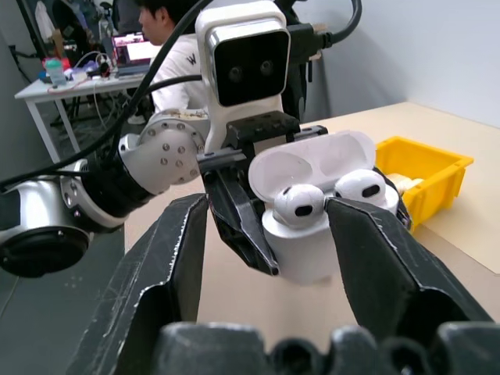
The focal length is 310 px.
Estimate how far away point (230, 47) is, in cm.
14.9
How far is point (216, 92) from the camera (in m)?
0.166
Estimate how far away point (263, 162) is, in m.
0.120
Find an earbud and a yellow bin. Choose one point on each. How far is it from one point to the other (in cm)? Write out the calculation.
Earbud: at (299, 205), depth ≈ 11.1 cm
Yellow bin: at (403, 156), depth ≈ 48.4 cm
Gap in the image plane ≈ 23.4 cm
Depth gap = 48.4 − 11.1 = 37.3 cm
Total distance = √(gap in the image plane² + depth gap²) = √(23.4² + 37.3²) = 44.0 cm
